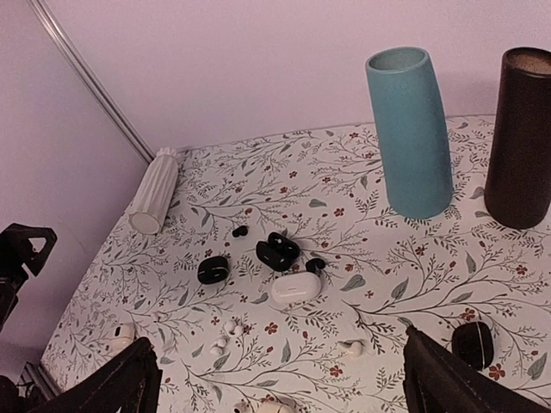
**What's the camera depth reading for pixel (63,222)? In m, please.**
Relative to the camera, pixel (63,222) sits at a depth of 0.641 m.

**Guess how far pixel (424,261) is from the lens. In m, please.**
From the viewpoint of this photo, pixel (424,261) is 0.332 m away.

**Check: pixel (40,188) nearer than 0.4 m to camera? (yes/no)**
No.

